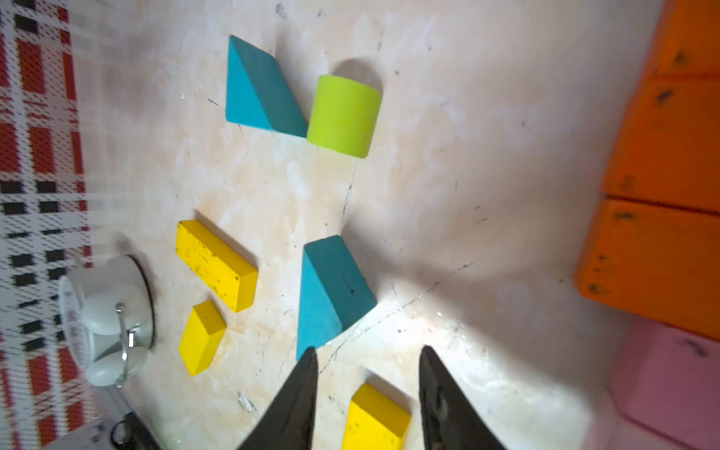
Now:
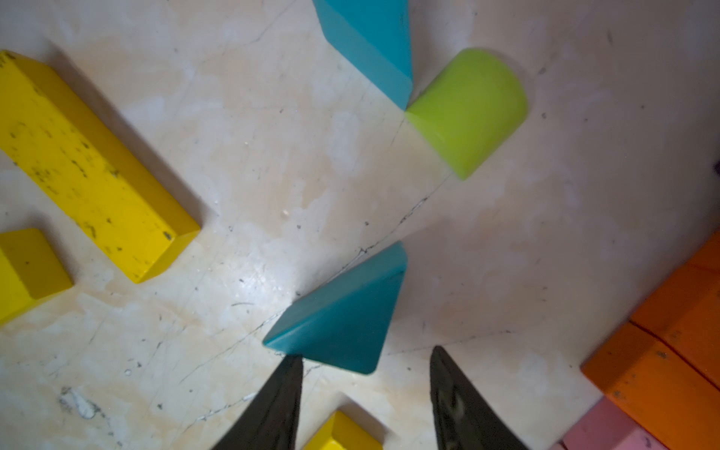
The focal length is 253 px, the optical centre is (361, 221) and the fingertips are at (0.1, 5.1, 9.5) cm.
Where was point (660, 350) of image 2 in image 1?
[620, 211]
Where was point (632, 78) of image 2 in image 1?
out of view
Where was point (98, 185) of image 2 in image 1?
[211, 264]
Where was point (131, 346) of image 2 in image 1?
[253, 358]
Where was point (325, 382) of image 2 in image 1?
[349, 358]
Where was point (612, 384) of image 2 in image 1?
[583, 279]
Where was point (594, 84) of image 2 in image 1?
[421, 19]
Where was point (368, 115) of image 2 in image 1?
[300, 156]
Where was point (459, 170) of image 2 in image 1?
[358, 154]
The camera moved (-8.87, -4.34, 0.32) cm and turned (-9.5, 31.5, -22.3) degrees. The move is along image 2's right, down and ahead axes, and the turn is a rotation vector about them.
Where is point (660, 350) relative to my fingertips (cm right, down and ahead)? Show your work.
Same point in image 1: (620, 211)
Lens distortion: small
Without the rotation = (620, 211) rotated by (9.5, -31.5, 22.3) degrees = (423, 227)
Parallax in x = 423 - 660 = -237 px
Pixels from centre = 423 - 361 = 62 px
Depth = (focal length × move right - pixels from centre × move ahead) / parallax = (253 × (-8.87) - 62 × 0.32) / (-237) = (-2244.11 - 19.84) / (-237) = -2263.95 / (-237) = 9.6 cm
Right of the camera ≈ 11.4 cm
Down from the camera ≈ 4.5 cm
From the fingertips = (right, down, depth) - fingertips = (11.4, 4.5, 9.6) - (0.1, 5.1, 9.5) = (11.3, -0.6, 0.1) cm
Between the fingers? no
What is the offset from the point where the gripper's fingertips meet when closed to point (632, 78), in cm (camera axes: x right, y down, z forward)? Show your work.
Same point in image 1: out of view, so can't triangulate
Depth by eye ≈ 9.7 cm
Right of the camera ≈ 10.5 cm
Down from the camera ≈ -5.2 cm
From the fingertips = (right, down, depth) - fingertips = (10.5, -5.2, 9.7) - (0.1, 5.1, 9.5) = (10.4, -10.3, 0.2) cm
Between the fingers? no
